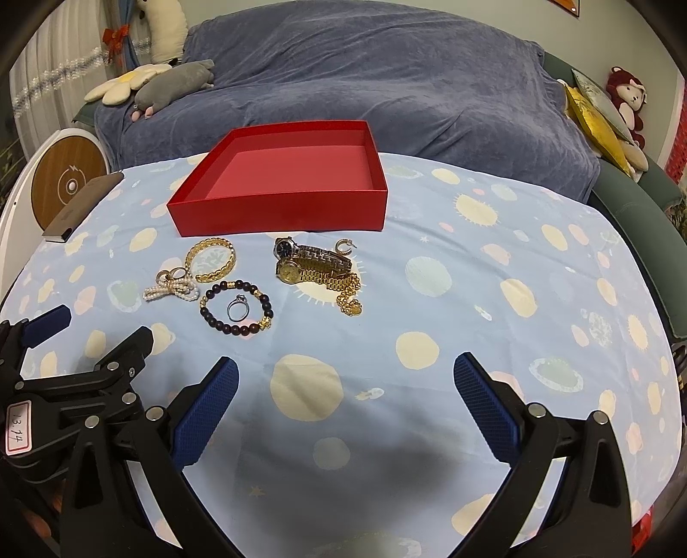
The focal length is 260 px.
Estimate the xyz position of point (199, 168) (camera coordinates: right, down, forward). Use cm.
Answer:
(-19.6, -14.9, 29.8)

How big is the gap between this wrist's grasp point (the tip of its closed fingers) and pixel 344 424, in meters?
0.07

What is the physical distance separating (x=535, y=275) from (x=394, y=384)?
213 millimetres

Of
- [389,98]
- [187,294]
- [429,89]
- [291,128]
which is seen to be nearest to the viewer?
[187,294]

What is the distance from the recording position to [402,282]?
0.779ft

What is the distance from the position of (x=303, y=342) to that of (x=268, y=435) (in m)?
0.08

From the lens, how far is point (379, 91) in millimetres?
736

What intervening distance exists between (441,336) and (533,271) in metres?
0.16

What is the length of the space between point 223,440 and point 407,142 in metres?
0.85

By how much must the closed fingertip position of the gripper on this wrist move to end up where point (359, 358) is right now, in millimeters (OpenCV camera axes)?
(10, 23, 61)

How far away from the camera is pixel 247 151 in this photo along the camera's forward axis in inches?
16.47

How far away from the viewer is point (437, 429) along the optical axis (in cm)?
15.4

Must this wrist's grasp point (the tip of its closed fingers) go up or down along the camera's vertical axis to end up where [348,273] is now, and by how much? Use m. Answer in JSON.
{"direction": "up", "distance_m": 0.041}

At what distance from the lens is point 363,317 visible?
21.3cm

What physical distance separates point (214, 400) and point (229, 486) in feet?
0.35

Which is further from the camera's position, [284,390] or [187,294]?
[187,294]

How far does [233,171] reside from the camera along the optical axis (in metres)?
0.37

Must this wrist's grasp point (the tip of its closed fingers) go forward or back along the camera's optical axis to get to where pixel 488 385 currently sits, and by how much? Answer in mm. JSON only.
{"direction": "back", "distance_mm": 52}

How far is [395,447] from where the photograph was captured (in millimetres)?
147

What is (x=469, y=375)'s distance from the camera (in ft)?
0.30

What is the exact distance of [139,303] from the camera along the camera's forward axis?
21.1 cm

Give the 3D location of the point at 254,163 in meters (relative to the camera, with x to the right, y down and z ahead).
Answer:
(-0.146, -0.187, 0.385)

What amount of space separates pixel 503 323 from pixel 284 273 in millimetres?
206

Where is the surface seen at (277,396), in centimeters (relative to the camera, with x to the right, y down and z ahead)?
(-4.7, 8.3, 16.8)

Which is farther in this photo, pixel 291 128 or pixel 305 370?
pixel 291 128

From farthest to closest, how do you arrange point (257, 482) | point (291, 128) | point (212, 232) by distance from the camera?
point (291, 128) > point (212, 232) > point (257, 482)

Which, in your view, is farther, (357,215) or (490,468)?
(357,215)
